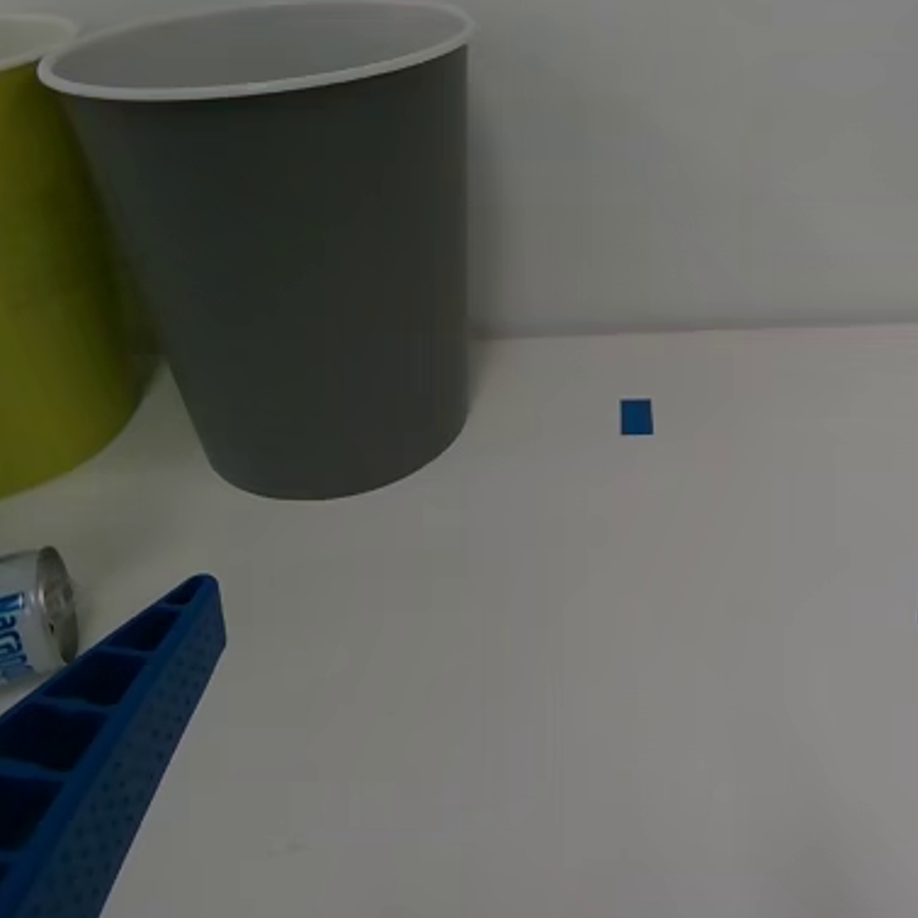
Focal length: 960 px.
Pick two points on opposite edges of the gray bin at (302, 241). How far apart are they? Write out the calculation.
Physical span: about 27.8 cm
Edge pixels: (252, 8), (269, 495)
Span in pixels = sqrt((269 - 252)^2 + (495 - 8)^2) = 487 px
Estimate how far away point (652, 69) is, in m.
0.559
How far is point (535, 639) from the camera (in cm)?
41.6
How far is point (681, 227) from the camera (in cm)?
61.3
